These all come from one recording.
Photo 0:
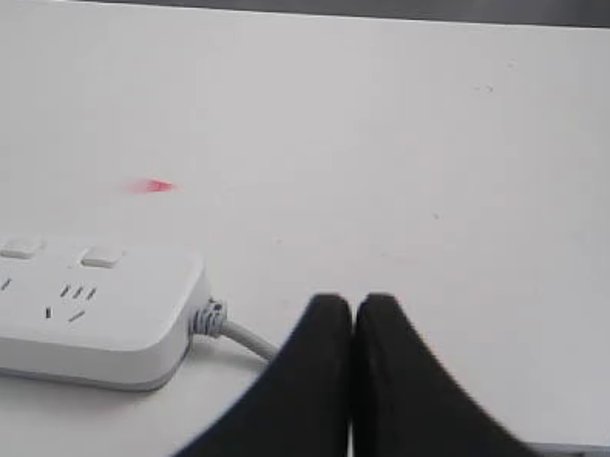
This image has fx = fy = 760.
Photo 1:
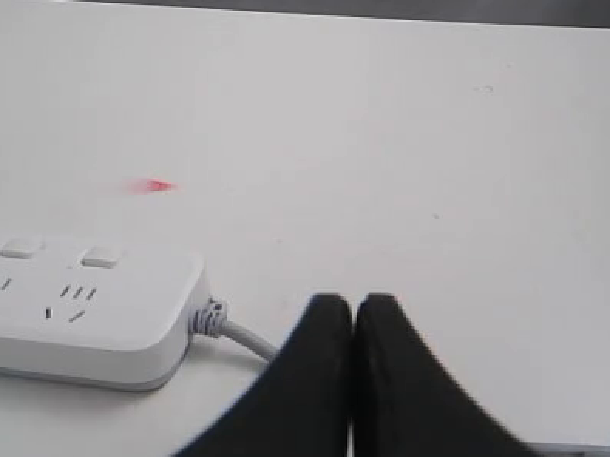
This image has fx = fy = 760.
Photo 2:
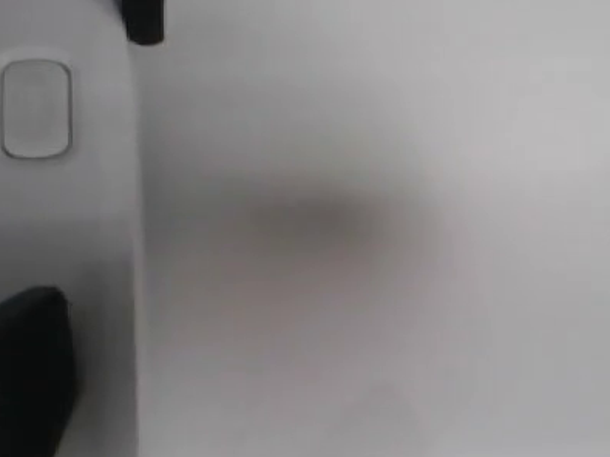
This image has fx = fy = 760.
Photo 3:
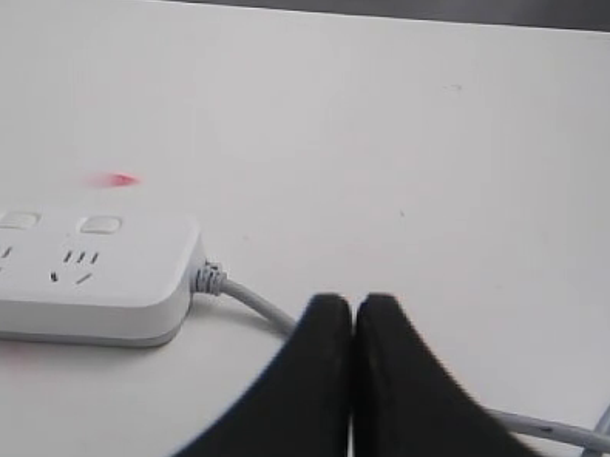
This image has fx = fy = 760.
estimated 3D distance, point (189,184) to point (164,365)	14.4 centimetres.
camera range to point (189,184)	46.8 centimetres.
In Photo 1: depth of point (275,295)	39.4 centimetres.
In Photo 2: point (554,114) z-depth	18.0 centimetres.
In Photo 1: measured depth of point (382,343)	9.9 centimetres.
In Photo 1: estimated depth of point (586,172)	47.1 centimetres.
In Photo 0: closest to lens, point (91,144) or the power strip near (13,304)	The power strip near (13,304).
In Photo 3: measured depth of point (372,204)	45.2 centimetres.
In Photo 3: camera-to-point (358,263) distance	41.0 centimetres.
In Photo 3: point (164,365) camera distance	35.5 centimetres.
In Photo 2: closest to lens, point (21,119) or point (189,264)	Point (21,119).
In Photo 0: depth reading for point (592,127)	51.5 centimetres.
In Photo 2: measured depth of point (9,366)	10.5 centimetres.
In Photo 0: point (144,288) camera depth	35.6 centimetres.
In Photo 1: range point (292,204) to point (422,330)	12.5 centimetres.
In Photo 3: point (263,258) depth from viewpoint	41.3 centimetres.
